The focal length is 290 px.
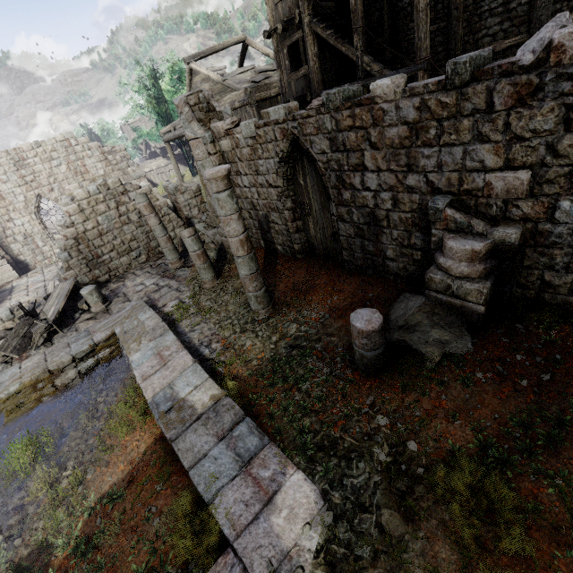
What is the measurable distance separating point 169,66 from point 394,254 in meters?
32.8

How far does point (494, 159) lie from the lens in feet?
14.6

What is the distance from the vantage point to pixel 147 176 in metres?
34.8

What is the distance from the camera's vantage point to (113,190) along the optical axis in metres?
13.1

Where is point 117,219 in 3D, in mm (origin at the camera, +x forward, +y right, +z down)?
(13539, -7975, -3152)

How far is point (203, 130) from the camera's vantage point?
9859 millimetres

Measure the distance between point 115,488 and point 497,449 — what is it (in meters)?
6.06

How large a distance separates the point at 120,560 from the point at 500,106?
853cm

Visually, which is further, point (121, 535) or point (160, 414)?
point (160, 414)

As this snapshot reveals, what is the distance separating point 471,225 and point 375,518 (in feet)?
15.1

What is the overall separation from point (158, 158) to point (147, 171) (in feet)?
25.5

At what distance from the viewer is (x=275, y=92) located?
17.9m

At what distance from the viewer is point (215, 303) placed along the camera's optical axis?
9211 mm

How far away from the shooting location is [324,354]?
597 centimetres

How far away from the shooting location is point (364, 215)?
6824mm

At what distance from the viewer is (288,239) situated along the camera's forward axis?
31.8 ft

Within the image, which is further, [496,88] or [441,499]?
[496,88]

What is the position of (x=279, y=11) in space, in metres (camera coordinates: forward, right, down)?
(12.35, -0.29, -11.87)

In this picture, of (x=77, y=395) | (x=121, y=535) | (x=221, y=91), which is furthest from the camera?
(x=221, y=91)

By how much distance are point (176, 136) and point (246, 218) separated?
1442 cm

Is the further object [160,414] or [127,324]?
[127,324]

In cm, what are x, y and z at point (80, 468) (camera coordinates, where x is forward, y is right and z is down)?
(575, -414, 366)

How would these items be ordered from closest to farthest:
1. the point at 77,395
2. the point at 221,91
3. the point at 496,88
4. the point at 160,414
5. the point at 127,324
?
the point at 496,88 → the point at 160,414 → the point at 77,395 → the point at 127,324 → the point at 221,91
